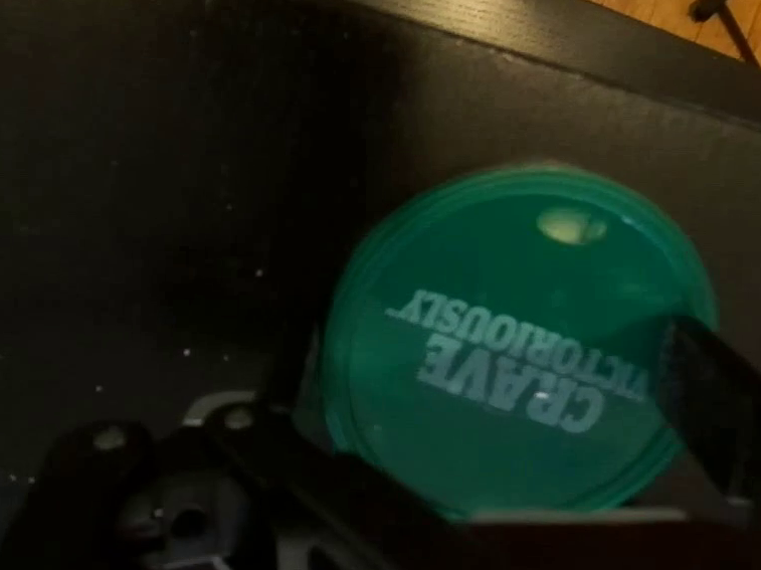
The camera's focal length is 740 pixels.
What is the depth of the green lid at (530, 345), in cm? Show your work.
Actual span ≈ 7.1 cm
Opposite edges: (337, 288), (652, 382)
Span in the image = √((652 − 337)² + (382 − 288)²) = 329 px
Depth = focal length × actual span ÷ span in the image = 740 × 7.1 ÷ 329 = 16.0 cm
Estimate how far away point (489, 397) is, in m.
0.157
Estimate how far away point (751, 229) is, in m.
0.164
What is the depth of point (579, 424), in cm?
16.1
